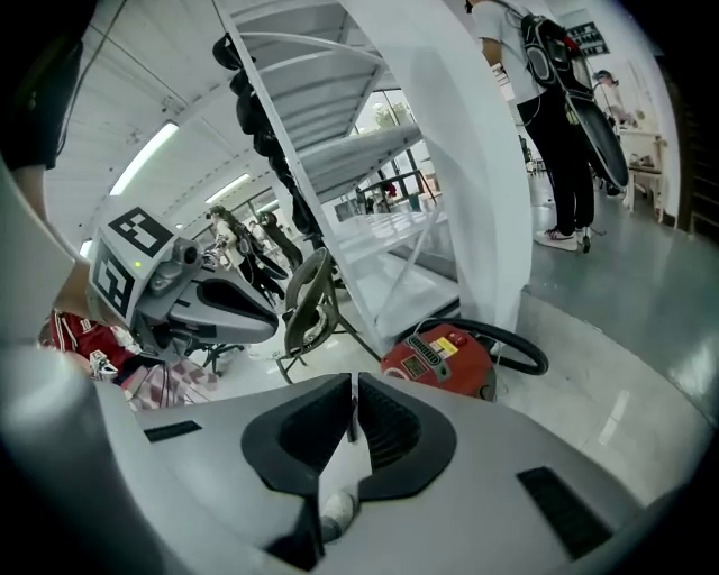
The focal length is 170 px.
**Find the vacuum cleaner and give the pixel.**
x=439, y=357

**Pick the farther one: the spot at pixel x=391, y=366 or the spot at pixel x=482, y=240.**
Probably the spot at pixel x=482, y=240.

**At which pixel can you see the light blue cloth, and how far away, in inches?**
The camera can't see the light blue cloth from here.

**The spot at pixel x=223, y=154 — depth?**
80.8 inches, roughly.

